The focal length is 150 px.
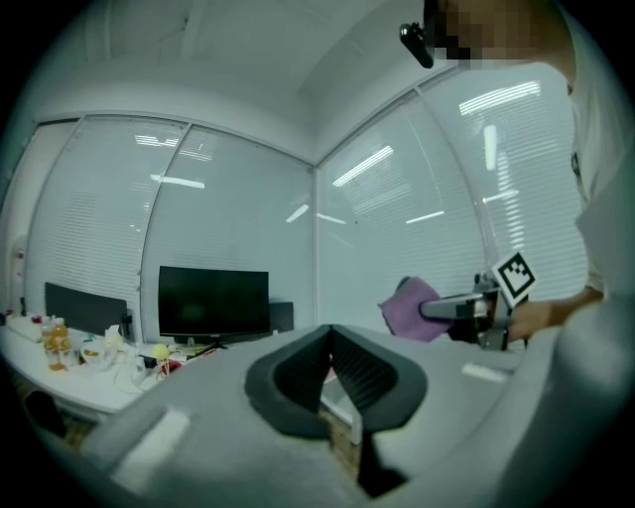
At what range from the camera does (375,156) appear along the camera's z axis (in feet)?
3.118

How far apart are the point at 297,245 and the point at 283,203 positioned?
1.311 ft

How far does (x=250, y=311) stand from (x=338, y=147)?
1563 mm

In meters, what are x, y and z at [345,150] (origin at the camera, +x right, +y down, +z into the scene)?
(0.199, -0.931, 1.195)

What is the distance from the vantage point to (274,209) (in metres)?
1.228

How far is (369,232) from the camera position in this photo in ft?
3.126

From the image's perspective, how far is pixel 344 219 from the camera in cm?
113.7

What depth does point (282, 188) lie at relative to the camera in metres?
1.303

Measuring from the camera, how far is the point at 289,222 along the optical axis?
1.299 meters

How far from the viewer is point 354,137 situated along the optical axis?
112.0 cm

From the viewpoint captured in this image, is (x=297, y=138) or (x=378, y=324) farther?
(x=297, y=138)

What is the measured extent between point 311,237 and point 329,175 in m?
0.629

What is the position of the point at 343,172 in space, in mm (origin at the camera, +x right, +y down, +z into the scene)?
(173, -698, 1195)

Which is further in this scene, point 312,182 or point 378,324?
point 312,182

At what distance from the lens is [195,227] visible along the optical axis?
841mm

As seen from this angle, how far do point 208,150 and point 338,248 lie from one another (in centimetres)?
136.6

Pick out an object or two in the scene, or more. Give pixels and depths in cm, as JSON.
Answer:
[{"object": "purple cloth", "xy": [412, 309], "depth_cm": 22.2}]

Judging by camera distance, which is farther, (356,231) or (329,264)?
(329,264)
